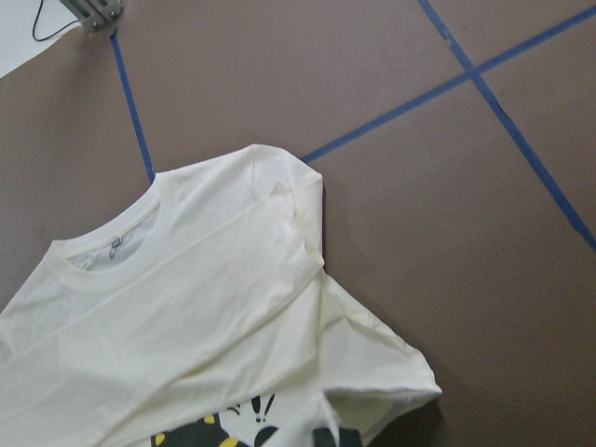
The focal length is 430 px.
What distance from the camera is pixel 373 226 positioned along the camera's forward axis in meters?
0.45

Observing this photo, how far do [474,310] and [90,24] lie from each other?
66.8cm

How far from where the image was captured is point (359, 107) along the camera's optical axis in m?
0.50

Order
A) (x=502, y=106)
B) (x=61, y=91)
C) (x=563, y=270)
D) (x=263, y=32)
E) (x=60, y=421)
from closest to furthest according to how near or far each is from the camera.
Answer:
1. (x=563, y=270)
2. (x=502, y=106)
3. (x=60, y=421)
4. (x=263, y=32)
5. (x=61, y=91)

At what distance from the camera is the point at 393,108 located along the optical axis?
48.6 cm

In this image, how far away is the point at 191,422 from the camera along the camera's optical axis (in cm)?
44.2

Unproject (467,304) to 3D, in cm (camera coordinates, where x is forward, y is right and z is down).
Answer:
(40.3, 15.7, 7.7)

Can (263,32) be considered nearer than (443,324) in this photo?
No

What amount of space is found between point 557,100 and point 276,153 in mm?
302

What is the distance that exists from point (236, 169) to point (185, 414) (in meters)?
0.28

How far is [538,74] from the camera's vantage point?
448 mm

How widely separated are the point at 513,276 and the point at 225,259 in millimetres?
295

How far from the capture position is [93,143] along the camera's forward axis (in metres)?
0.60

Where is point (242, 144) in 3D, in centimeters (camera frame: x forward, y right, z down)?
(53.2, -7.0, -9.6)

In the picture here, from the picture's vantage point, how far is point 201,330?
469mm

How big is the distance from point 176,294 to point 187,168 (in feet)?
0.52

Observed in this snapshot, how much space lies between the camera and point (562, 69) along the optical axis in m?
0.44

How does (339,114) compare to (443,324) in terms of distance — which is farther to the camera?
(339,114)

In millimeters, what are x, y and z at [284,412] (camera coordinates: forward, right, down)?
(418, -14, 184)

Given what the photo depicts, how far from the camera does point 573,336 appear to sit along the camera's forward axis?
371 mm

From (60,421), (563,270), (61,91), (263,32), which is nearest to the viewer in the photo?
(563,270)

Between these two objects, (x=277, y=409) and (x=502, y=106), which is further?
(x=502, y=106)

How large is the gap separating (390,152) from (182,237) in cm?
25.9
